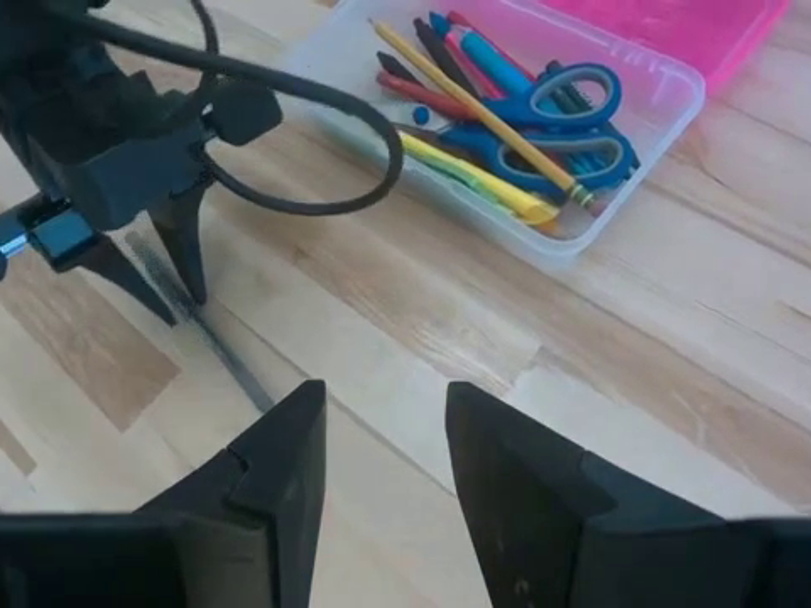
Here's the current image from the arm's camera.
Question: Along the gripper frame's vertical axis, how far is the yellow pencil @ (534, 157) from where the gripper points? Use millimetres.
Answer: up: 28 mm

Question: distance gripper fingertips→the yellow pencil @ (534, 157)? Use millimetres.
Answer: approximately 227 mm

